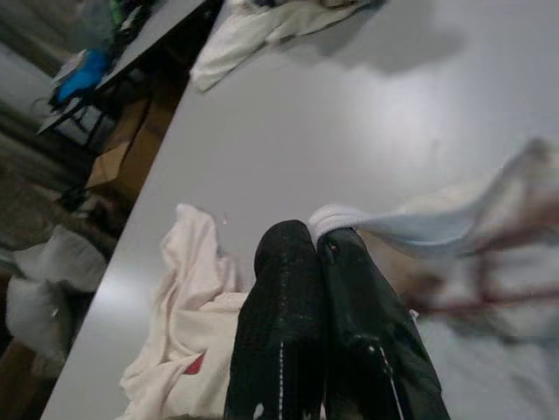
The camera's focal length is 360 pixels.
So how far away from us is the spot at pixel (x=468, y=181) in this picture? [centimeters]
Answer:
25.2
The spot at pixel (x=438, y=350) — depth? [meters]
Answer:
0.214
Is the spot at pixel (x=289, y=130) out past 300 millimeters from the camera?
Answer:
yes
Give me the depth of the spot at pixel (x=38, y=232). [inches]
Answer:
43.4
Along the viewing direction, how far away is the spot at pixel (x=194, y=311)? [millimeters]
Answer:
331
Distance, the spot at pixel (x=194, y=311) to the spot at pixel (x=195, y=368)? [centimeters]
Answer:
5.4
